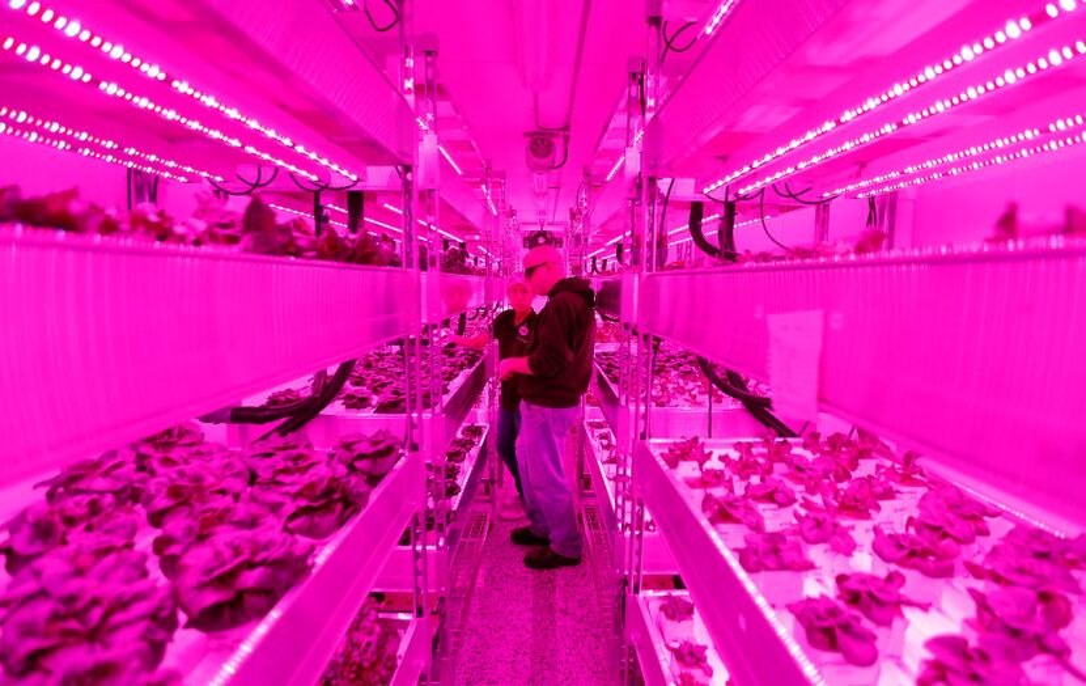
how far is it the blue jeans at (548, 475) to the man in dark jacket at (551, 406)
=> 0.39 metres
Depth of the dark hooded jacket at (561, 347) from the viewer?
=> 3.68 metres
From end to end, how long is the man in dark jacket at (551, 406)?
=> 1.80 metres
